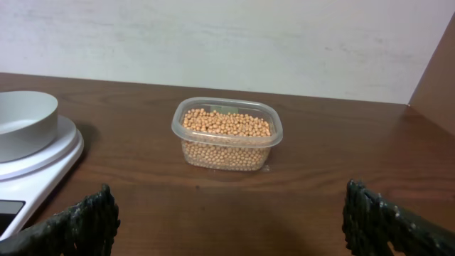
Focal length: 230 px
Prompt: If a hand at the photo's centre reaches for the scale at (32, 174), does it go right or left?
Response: left

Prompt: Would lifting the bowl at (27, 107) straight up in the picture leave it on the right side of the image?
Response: no

